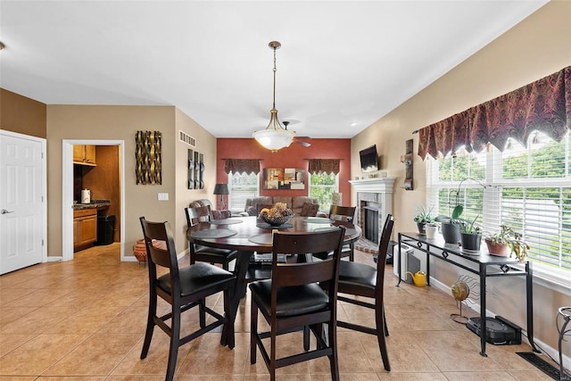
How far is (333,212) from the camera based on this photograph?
10.5 ft

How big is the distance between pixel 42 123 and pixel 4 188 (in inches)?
46.3

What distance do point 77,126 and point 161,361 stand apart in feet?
13.6

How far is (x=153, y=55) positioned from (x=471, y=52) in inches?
128

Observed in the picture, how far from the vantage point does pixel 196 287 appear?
172 centimetres

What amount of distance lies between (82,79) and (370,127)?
4998 millimetres

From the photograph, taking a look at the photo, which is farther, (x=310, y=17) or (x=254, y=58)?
(x=254, y=58)

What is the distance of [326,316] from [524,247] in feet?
5.56

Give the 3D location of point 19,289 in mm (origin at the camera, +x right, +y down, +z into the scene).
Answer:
(-3173, 1180, 3080)

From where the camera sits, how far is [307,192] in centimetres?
714

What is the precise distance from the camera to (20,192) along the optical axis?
379 centimetres

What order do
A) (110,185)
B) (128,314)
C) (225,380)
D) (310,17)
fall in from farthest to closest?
(110,185)
(128,314)
(310,17)
(225,380)

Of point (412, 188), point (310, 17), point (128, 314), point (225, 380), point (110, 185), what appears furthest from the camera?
point (110, 185)

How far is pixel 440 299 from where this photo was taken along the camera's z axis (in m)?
2.84

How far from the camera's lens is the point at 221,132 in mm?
6434

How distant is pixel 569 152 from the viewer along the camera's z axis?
180 centimetres

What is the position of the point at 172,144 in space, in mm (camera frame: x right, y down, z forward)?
(-1855, -763, 4250)

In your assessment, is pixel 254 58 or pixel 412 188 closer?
pixel 254 58

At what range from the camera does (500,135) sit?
2225 millimetres

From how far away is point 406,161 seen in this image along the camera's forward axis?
3938 millimetres

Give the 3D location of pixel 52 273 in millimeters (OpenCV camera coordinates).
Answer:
(-3287, 1169, 3643)

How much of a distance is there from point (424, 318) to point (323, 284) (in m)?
1.26
